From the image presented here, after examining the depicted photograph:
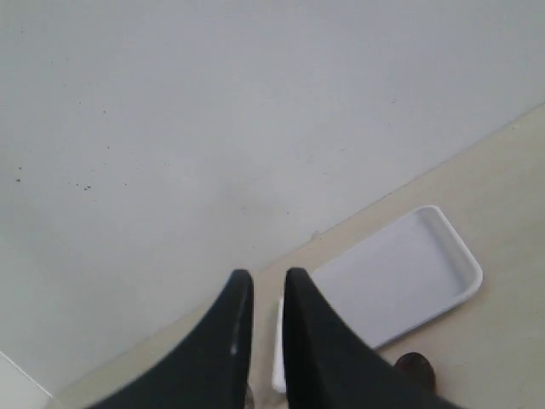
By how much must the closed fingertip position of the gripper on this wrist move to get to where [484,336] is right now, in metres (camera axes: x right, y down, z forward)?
(0.181, 0.094, 0.237)

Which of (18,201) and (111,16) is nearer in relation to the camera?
(111,16)

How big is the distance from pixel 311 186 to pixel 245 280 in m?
0.59

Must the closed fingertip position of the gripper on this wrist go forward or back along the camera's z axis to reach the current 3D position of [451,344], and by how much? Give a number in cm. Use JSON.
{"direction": "forward", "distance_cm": 25.3}

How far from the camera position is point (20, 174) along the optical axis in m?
0.73

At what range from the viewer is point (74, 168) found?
2.346 ft

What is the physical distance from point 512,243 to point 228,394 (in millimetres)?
436

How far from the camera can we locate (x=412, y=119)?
0.63 meters

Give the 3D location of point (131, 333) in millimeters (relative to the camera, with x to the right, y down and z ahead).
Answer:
(-290, 305, 881)

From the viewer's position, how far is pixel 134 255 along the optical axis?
78.8cm

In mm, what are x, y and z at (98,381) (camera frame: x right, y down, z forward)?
(-356, 401, 876)

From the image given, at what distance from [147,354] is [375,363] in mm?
835

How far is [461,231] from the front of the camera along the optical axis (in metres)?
0.49

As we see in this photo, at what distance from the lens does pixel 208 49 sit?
2.004ft

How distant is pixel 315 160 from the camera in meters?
0.67

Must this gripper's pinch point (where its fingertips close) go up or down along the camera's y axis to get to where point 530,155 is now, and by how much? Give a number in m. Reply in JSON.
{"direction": "up", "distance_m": 0.071}

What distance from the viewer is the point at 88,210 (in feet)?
2.46

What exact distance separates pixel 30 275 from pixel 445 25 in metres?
0.85

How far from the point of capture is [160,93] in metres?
0.65

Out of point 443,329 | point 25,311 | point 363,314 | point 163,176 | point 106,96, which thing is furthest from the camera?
point 25,311

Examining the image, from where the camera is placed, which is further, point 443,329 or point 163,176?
point 163,176

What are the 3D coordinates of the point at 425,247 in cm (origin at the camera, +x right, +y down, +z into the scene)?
(18.5, 7.2, 50.6)

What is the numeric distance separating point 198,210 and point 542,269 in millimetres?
515

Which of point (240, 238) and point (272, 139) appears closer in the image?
point (272, 139)

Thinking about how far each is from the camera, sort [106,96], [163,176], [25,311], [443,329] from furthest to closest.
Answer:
1. [25,311]
2. [163,176]
3. [106,96]
4. [443,329]

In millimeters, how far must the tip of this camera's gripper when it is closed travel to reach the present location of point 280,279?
586

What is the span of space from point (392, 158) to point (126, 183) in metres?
0.44
